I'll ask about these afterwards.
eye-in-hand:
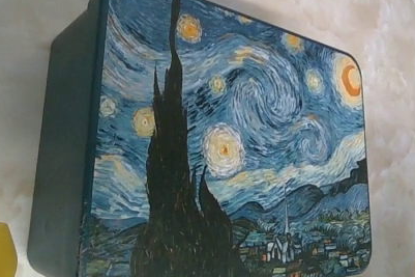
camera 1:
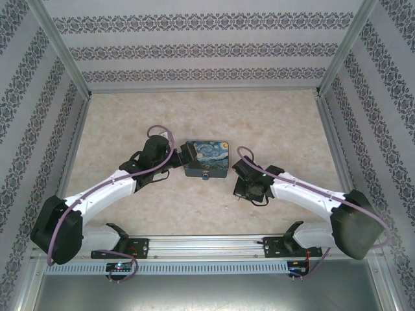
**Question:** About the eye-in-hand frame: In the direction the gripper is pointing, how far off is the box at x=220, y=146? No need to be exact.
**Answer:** 3 in

